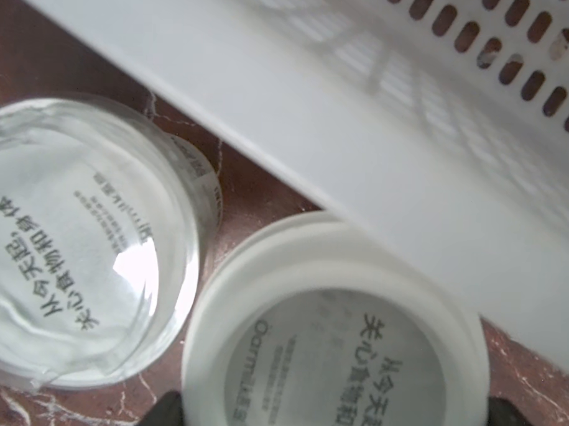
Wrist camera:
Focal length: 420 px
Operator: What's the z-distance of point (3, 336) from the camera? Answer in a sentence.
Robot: Point (3, 336) has a depth from the camera of 4.8 in.
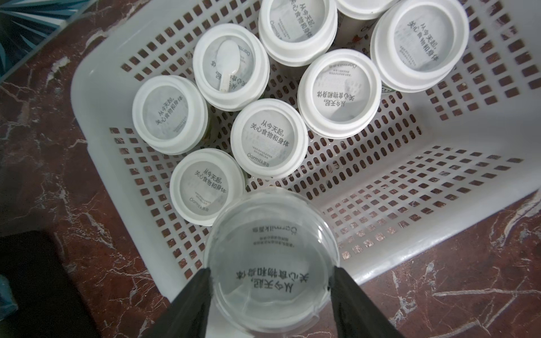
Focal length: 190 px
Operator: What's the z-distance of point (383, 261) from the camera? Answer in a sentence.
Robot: Point (383, 261) has a depth from the camera of 5.7 in.
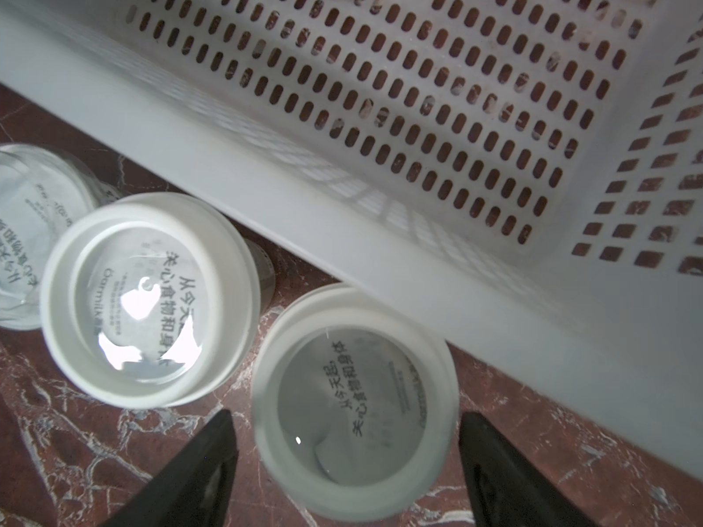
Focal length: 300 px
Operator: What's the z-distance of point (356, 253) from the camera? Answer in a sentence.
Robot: Point (356, 253) has a depth from the camera of 2.6 in.
